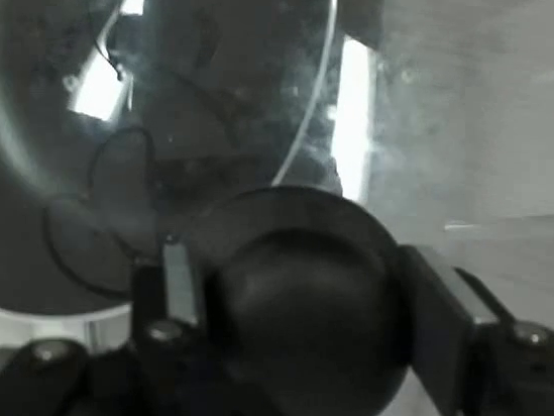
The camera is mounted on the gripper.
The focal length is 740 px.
<question>Is it the surface at (444, 309) or the surface at (257, 201) that's farther from the camera? Tell me briefly.</question>
<answer>Looks like the surface at (257, 201).</answer>
<question>For this image, determine the depth of the surface at (198, 397). Tell me briefly.</question>
<answer>101 millimeters from the camera.</answer>
<question>I'm trying to tell which is farther from the camera, the surface at (246, 231) or the surface at (130, 143). Tell me briefly.</question>
<answer>The surface at (130, 143) is the farther one.</answer>
<question>Depth to the surface at (176, 314), please. Tell me briefly.</question>
<answer>133 millimeters.</answer>
